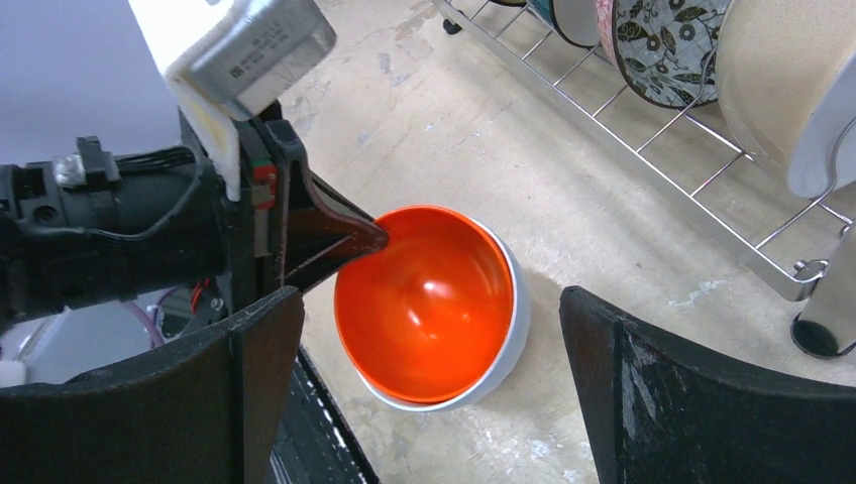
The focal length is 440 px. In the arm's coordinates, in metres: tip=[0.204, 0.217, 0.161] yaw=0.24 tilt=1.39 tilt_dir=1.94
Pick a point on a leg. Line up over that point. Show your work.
Leg: at (823, 323)
Spot straight below the gripper: (573, 365)
Offset right in the image ≈ 0.118 m
Offset up in the image ≈ 0.004 m
Image right, in the arm's axes = (cos(yaw), sin(yaw)) = (cos(0.24), sin(0.24)) = (0.971, 0.238)
Image up, in the arm's axes = (-sin(yaw), cos(yaw)) = (-0.238, 0.971)
Move = offset right * image right + offset up * image up = 0.118 * (0.971, 0.238) + 0.004 * (-0.238, 0.971) = (0.114, 0.032) m
Target = tip + move = (0.204, 0.217) + (0.114, 0.032) = (0.318, 0.249) m
Distance to move = sqrt(0.114^2 + 0.032^2) = 0.118 m
Lined up already (within 0.02 m)? 0.118 >= 0.02, so no
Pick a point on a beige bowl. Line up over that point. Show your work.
Beige bowl: at (777, 81)
Spot straight below the gripper: (573, 365)
Offset right in the image ≈ 0.114 m
Offset up in the image ≈ 0.060 m
Image right, in the arm's axes = (cos(yaw), sin(yaw)) = (cos(0.24), sin(0.24)) = (0.971, 0.238)
Image up, in the arm's axes = (-sin(yaw), cos(yaw)) = (-0.238, 0.971)
Move = offset right * image right + offset up * image up = 0.114 * (0.971, 0.238) + 0.060 * (-0.238, 0.971) = (0.096, 0.085) m
Target = tip + move = (0.204, 0.217) + (0.096, 0.085) = (0.300, 0.302) m
Distance to move = sqrt(0.096^2 + 0.085^2) = 0.128 m
Lined up already (within 0.02 m)? 0.128 >= 0.02, so no
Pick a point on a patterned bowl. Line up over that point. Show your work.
Patterned bowl: at (656, 50)
Spot straight below the gripper: (573, 365)
Offset right in the image ≈ 0.087 m
Offset up in the image ≈ 0.153 m
Image right, in the arm's axes = (cos(yaw), sin(yaw)) = (cos(0.24), sin(0.24)) = (0.971, 0.238)
Image up, in the arm's axes = (-sin(yaw), cos(yaw)) = (-0.238, 0.971)
Move = offset right * image right + offset up * image up = 0.087 * (0.971, 0.238) + 0.153 * (-0.238, 0.971) = (0.048, 0.169) m
Target = tip + move = (0.204, 0.217) + (0.048, 0.169) = (0.252, 0.386) m
Distance to move = sqrt(0.048^2 + 0.169^2) = 0.176 m
Lined up already (within 0.02 m)? 0.176 >= 0.02, so no
